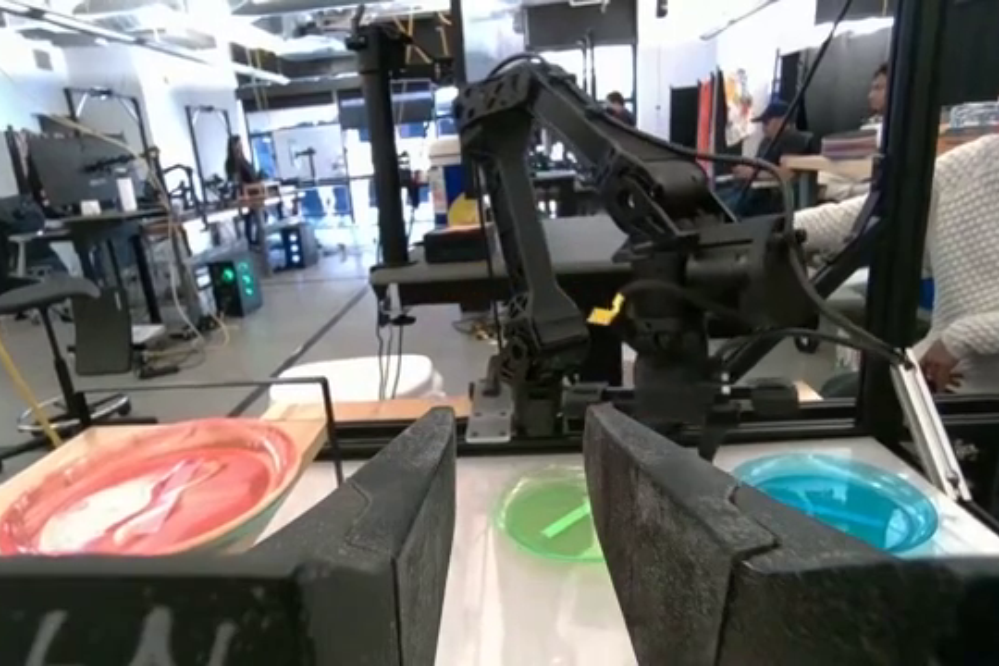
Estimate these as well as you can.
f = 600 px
Checking alignment with the orange plate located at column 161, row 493: does the arm go left or right? Return JSON.

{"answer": "left"}

Report the distance the orange plate lies ahead of the fingertips along the gripper's heading. Report lengths in mm. Return JSON.

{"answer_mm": 210}

In the image seen by the wrist camera, must the arm shift upward or downward to aim at the orange plate? Return JSON.

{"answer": "down"}

